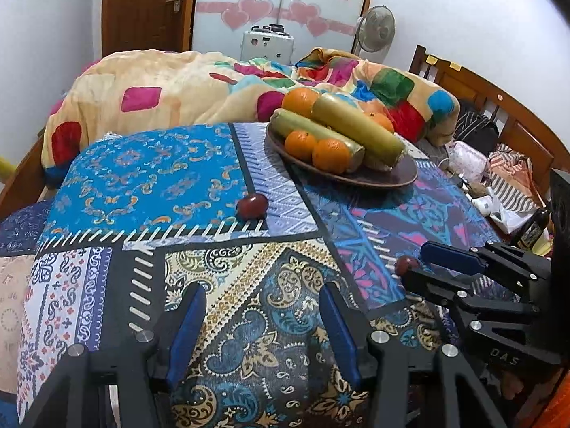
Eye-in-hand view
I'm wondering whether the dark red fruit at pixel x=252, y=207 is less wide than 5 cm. yes
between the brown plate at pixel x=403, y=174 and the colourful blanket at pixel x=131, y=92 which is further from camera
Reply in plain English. Between the brown plate at pixel x=403, y=174 and the colourful blanket at pixel x=131, y=92, the greater distance from the camera belongs to the colourful blanket.
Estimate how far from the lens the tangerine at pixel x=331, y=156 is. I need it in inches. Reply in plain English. From where the picture was taken, the tangerine at pixel x=331, y=156 is about 8.5 in away.
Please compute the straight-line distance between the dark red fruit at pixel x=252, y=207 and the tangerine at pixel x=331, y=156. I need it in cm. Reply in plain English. The 3D distance between the dark red fruit at pixel x=252, y=207 and the tangerine at pixel x=331, y=156 comes to 8.9 cm.
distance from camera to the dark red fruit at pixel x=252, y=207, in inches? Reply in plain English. Looking through the camera, the dark red fruit at pixel x=252, y=207 is about 7.5 in away.
